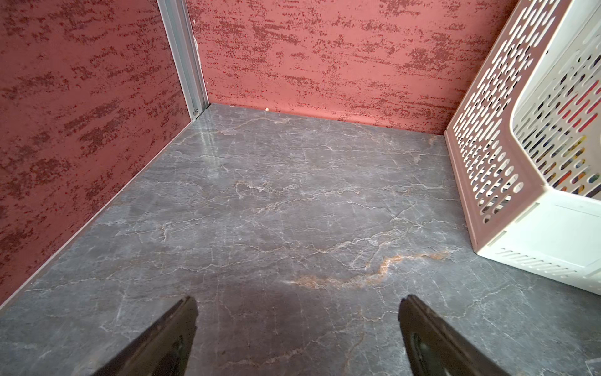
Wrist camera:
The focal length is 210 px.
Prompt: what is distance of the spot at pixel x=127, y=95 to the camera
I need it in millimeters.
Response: roughly 306 mm

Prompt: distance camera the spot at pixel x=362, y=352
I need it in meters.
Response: roughly 0.158 m

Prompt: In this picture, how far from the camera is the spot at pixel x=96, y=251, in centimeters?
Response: roughly 19.9 cm

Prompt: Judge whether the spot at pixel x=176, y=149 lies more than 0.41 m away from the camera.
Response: no

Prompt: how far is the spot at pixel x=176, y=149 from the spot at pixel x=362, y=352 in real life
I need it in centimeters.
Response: roughly 32.3 cm

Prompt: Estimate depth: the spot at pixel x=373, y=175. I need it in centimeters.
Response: roughly 30.0 cm

